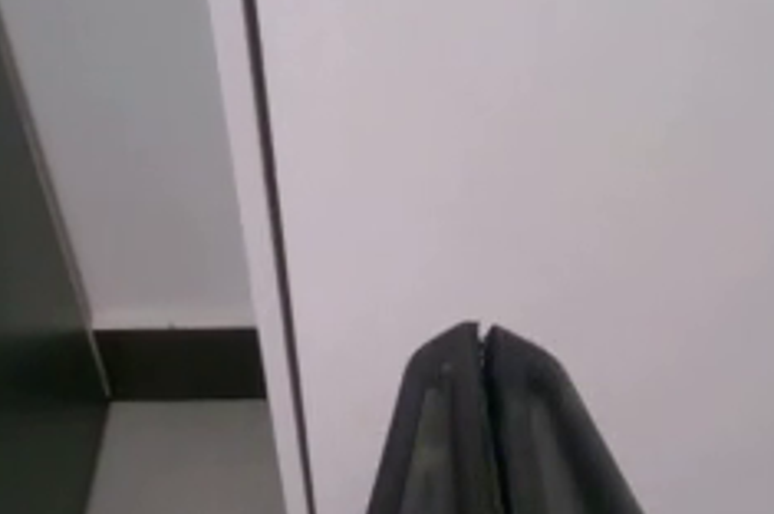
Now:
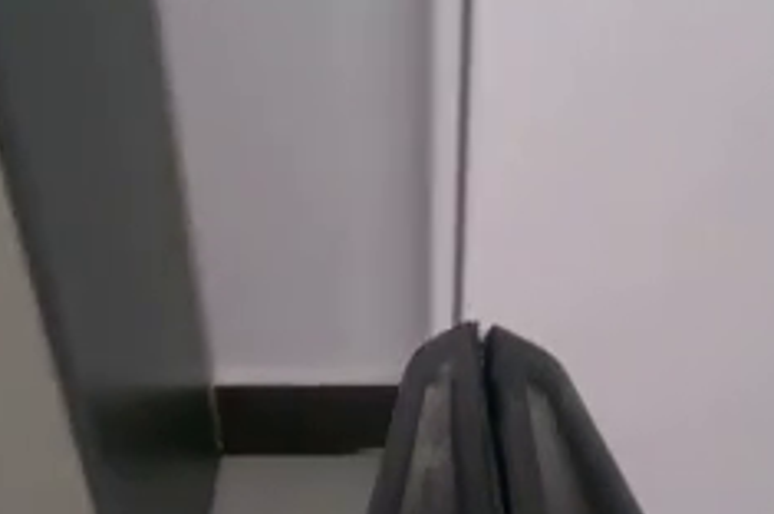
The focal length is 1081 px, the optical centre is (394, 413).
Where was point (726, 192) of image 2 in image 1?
[636, 182]
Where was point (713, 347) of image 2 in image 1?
[624, 358]
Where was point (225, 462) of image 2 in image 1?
[114, 410]
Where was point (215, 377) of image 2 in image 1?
[92, 320]
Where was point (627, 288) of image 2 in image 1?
[515, 293]
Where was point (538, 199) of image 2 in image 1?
[393, 191]
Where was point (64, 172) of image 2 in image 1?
out of view
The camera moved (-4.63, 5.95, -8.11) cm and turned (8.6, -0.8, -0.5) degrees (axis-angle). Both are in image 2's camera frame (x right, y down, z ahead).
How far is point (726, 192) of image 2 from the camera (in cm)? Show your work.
Same point in image 1: (636, 182)
Lens distortion: small
Corrected for the turn = (636, 182) rotated by (-8.6, 0.8, 0.5) degrees = (648, 349)
Disparity in y = 349 - 192 = 157 px
Pixels from centre = 349 - 413 = -64 px
Depth = (focal length * move down - pixels from centre * move ahead) / disparity = (1081 * 5.95 - (-64) * (-8.11)) / 157 = (6431.95 - 519.04) / 157 = 5912.91 / 157 = 37.7 cm
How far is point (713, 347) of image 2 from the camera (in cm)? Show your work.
Same point in image 1: (624, 358)
Lens distortion: small
Corrected for the turn = (624, 358) rotated by (-8.6, 0.8, 0.5) degrees = (641, 523)
Disparity in y = 523 - 347 = 176 px
Pixels from centre = 523 - 413 = 110 px
Depth = (focal length * move down - pixels from centre * move ahead) / disparity = (1081 * 5.95 - 110 * (-8.11)) / 176 = (6431.95 - (-892.1)) / 176 = 7324.05 / 176 = 41.6 cm
